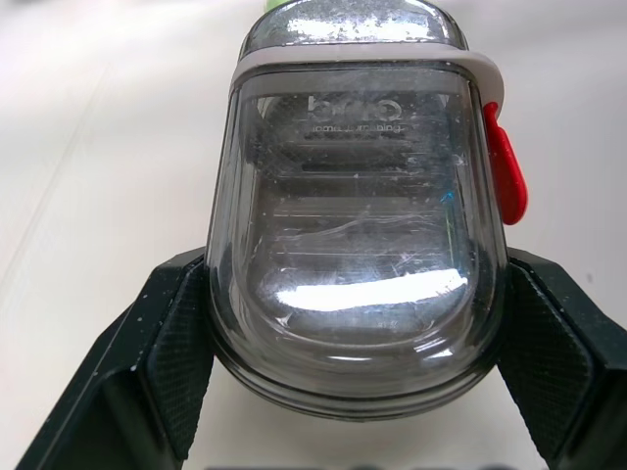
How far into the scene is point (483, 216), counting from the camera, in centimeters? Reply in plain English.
About 8.1 cm.
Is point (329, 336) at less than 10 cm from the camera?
yep
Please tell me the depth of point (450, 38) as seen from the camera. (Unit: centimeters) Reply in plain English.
The depth is 10.0 cm.
